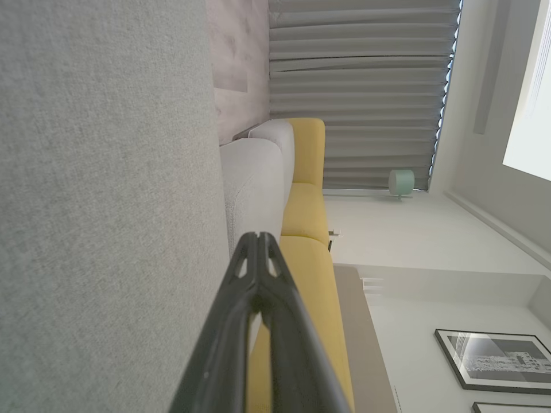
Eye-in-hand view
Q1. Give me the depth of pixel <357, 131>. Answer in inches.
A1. approximately 138.5 in

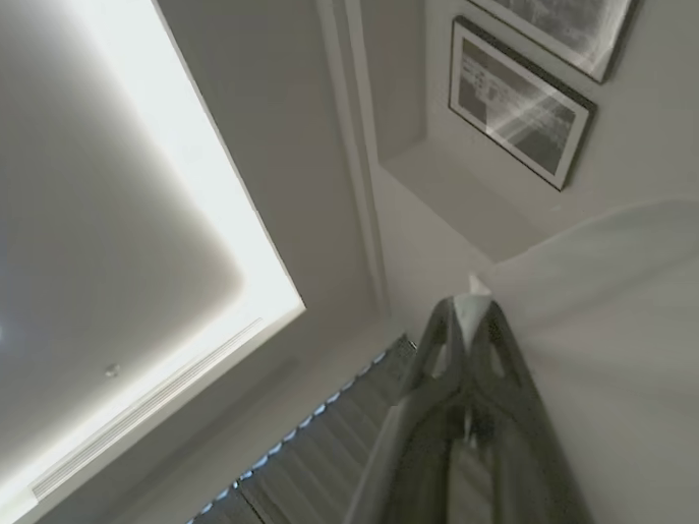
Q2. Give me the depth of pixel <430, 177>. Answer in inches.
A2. approximately 90.4 in

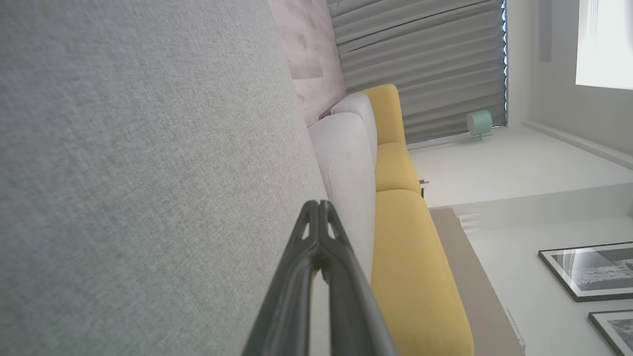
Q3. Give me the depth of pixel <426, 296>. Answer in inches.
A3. approximately 33.9 in

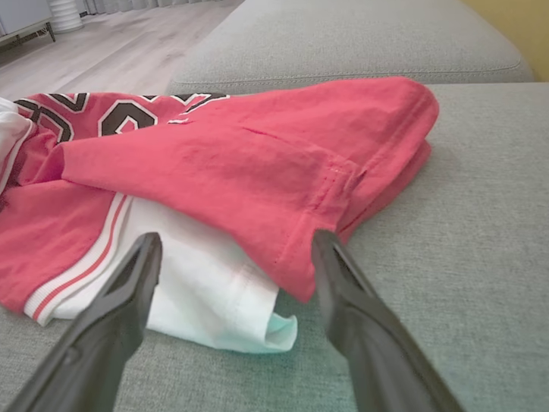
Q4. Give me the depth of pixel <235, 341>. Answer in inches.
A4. approximately 5.5 in

